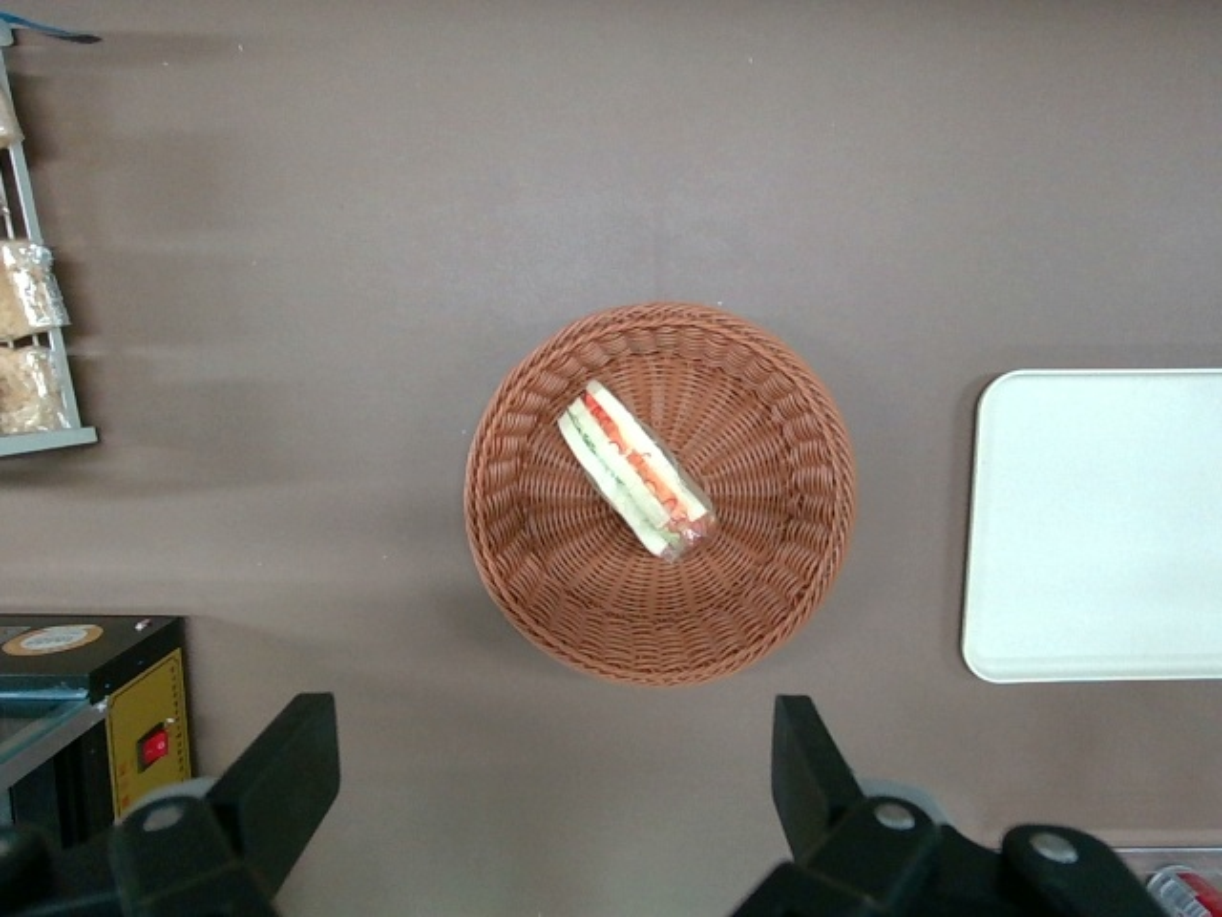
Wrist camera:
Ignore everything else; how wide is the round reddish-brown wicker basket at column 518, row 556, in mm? Approximately 291mm.
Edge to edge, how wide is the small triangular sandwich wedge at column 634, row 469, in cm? roughly 5.7cm
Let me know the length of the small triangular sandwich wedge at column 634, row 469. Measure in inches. 5.6in end to end.
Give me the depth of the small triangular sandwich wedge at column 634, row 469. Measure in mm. It's roughly 542mm from the lens.
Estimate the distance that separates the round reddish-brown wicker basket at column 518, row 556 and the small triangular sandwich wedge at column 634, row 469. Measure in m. About 0.123m, straight-line.
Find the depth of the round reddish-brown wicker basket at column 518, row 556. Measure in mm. 587mm.
